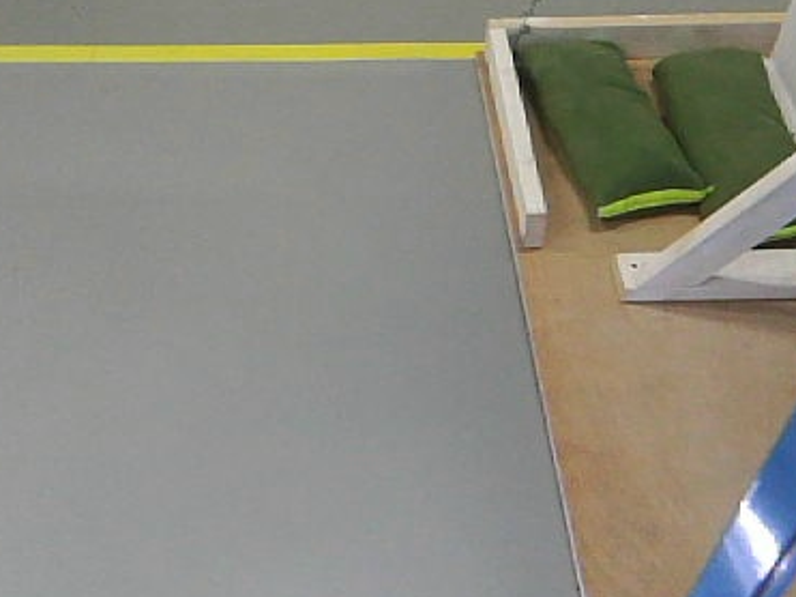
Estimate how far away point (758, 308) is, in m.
1.68
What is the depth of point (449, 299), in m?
1.71
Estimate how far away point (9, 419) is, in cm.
157.9
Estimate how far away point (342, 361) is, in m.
1.63
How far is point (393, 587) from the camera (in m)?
1.39
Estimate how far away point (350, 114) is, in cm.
202.0
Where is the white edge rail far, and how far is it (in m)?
(640, 35), 2.069 m
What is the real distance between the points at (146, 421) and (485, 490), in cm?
50.6
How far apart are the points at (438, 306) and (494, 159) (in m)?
0.35
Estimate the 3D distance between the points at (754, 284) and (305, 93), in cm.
90.7
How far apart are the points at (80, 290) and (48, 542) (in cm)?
45.8
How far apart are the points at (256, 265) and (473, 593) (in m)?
0.67
